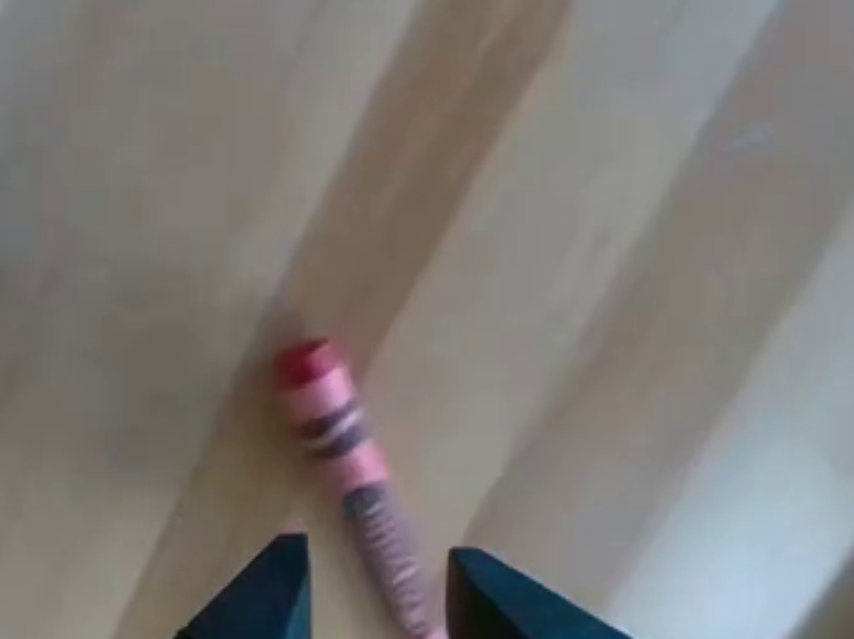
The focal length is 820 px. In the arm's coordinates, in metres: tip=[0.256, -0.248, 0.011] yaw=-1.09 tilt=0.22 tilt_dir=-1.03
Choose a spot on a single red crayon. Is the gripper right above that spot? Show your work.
Single red crayon: pixel (359, 522)
Where the gripper would land: (363, 518)
Gap right in the picture ~ -0.001 m
Gap up in the picture ~ 0.000 m
Picture right, in the arm's axes = (cos(yaw), sin(yaw)) = (cos(-1.09), sin(-1.09)) = (0.462, -0.887)
Picture up, in the arm's axes = (-sin(yaw), cos(yaw)) = (0.887, 0.462)
Move = gap right * picture right + gap up * picture up = -0.001 * (0.462, -0.887) + 0.000 * (0.887, 0.462) = (0.000, 0.001) m
New position = tip + move = (0.256, -0.248) + (0.000, 0.001) = (0.256, -0.247) m
Distance to move = sqrt(0.000**2 + 0.001**2) = 0.001 m
Lined up (within 0.02 m)? 0.001 < 0.02, so yes
